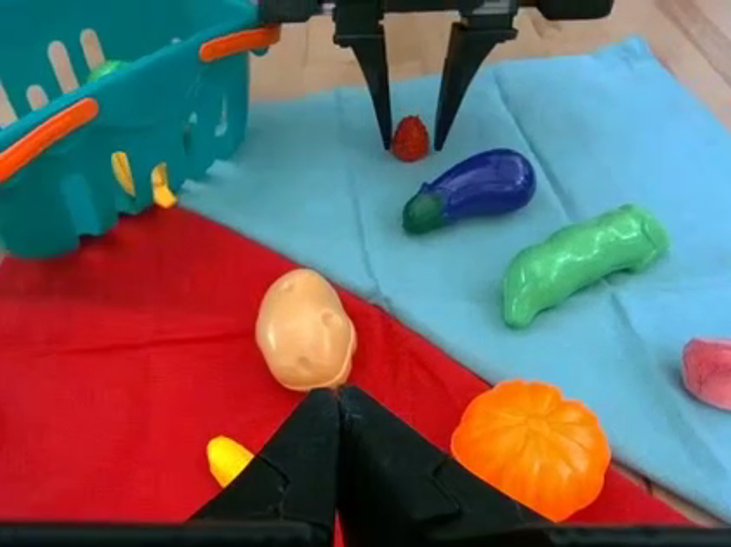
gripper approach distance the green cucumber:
149 millimeters
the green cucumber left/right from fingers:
124 millimeters to the right
